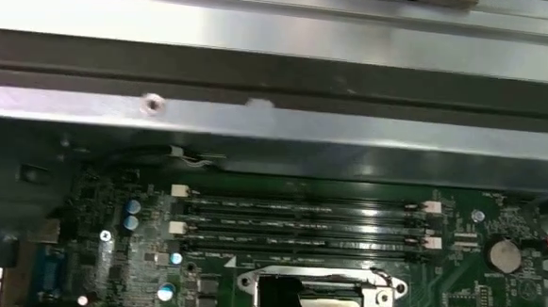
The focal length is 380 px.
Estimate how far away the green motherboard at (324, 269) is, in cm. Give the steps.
Physical size ~ 29.2 cm
Edges: (65, 268), (541, 270)
Apparent size = sqrt((541 - 65)**2 + (270 - 268)**2) = 476 px
Distance from the camera = focal length * physical size / apparent size = 380 * 29.2 / 476 = 23.3 cm
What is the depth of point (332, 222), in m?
0.227
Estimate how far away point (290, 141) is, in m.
0.083
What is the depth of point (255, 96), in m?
0.081
